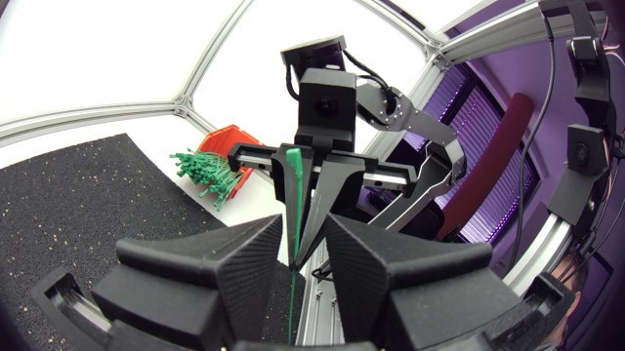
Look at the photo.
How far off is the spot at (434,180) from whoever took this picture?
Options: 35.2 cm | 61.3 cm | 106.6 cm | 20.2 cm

35.2 cm

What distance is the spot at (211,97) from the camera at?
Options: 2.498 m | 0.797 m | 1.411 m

0.797 m

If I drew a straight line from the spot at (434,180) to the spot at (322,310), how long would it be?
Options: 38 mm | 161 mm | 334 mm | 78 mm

334 mm

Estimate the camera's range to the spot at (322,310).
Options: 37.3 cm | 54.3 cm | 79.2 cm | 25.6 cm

37.3 cm

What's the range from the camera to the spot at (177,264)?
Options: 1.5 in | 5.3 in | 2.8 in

1.5 in

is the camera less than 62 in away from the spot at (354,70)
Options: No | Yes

Yes

